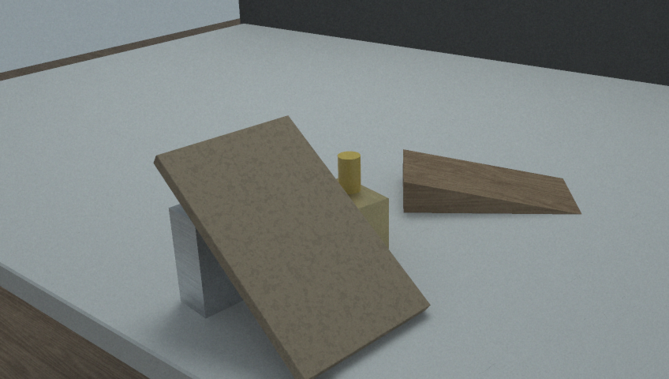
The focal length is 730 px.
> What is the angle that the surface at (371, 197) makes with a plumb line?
90 degrees.
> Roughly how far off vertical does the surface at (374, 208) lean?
0 degrees.
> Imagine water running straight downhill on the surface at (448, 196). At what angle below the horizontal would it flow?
90 degrees.
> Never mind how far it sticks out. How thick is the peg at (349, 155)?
2.1 cm.
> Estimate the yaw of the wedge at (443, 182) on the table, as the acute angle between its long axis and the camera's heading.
85 degrees.
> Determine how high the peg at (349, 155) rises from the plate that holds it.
3.5 cm.
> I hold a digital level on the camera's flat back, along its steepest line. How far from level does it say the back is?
66 degrees.
